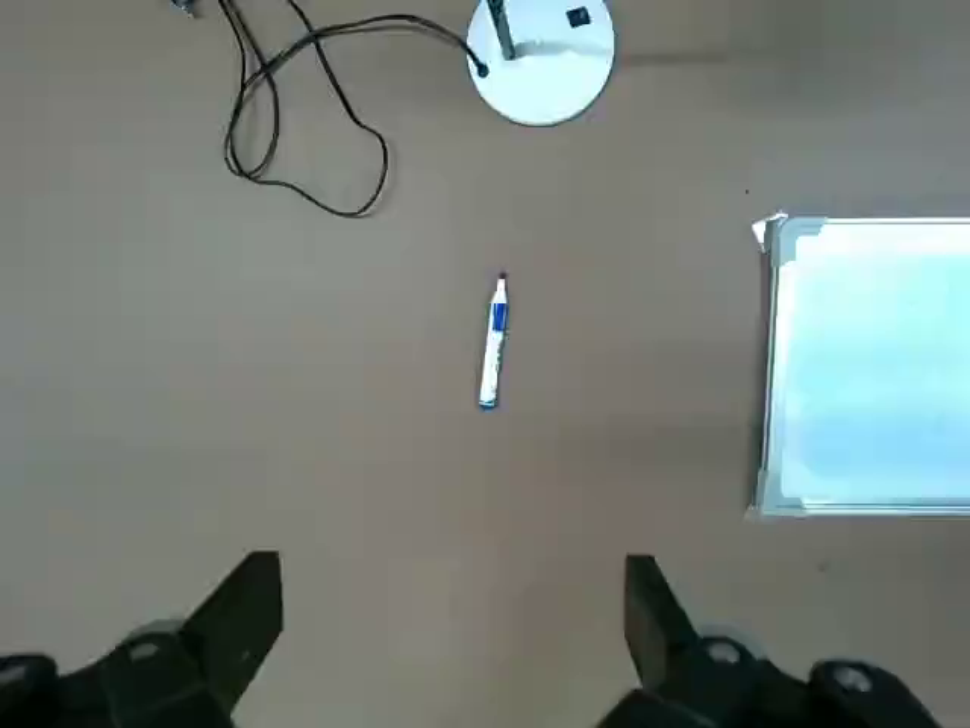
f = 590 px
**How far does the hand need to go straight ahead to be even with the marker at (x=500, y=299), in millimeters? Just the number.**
444

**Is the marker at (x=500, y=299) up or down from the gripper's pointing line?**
up

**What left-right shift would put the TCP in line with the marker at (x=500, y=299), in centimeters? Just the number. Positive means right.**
1.4

